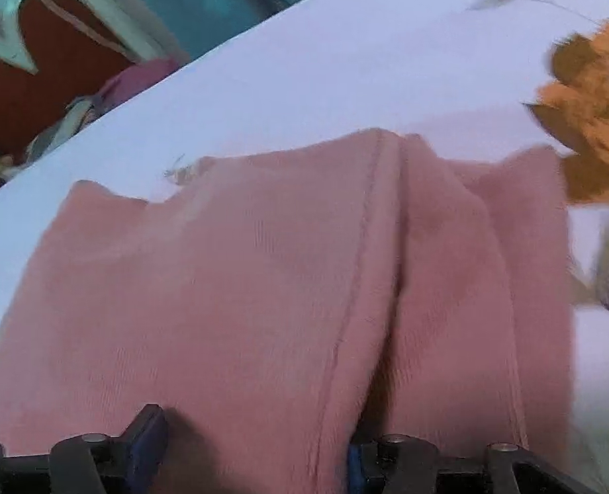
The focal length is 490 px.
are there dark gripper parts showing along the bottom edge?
Yes, there are

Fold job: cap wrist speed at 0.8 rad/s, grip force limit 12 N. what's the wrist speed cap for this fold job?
0.8 rad/s

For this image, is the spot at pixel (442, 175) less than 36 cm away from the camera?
yes

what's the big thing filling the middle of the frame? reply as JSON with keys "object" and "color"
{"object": "folded cloth item", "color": "pink"}

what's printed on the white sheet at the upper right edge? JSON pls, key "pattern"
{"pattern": "orange flower with brown leaves"}

